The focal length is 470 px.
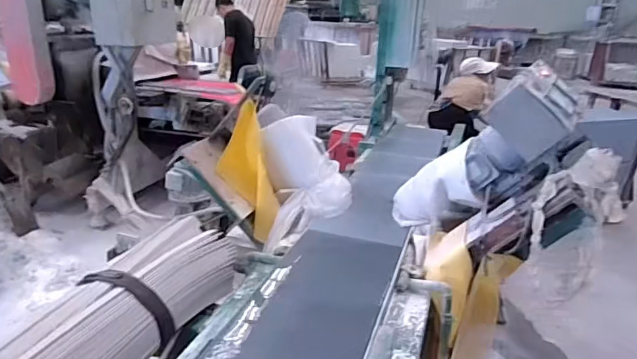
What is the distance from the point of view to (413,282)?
1259 millimetres

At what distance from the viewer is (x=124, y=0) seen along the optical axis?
7.409ft

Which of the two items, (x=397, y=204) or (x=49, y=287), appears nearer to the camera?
(x=397, y=204)

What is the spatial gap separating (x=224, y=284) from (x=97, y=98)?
1814mm

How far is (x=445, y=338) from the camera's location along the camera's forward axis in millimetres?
1271

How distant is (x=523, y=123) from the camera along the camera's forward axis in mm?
1168

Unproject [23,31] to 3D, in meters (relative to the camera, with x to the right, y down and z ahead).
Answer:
(-1.428, -0.716, 2.266)

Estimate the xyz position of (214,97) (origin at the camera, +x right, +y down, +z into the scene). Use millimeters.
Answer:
(-615, -482, 2774)

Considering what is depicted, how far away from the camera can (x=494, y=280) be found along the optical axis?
1295 millimetres

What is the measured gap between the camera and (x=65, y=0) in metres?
2.38

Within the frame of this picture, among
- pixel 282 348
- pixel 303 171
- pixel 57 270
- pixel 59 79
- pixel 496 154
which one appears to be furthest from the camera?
pixel 59 79

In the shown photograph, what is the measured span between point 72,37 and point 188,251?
1.85 metres

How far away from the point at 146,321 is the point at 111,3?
5.781ft

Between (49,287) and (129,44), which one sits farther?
(129,44)

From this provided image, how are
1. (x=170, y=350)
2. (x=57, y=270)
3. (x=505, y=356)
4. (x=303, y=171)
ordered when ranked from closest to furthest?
(x=170, y=350) < (x=303, y=171) < (x=505, y=356) < (x=57, y=270)

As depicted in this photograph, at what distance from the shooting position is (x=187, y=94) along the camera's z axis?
2.77 m

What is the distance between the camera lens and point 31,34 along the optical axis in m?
2.25

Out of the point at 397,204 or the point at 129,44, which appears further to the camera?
the point at 129,44

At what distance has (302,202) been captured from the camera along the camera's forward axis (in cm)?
153.7

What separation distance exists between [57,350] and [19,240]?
182.7cm

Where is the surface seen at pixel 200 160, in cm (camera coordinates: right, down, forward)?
(-37.7, -6.0, 150.0)

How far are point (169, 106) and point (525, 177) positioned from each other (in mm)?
2130

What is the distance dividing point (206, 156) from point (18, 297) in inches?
53.30
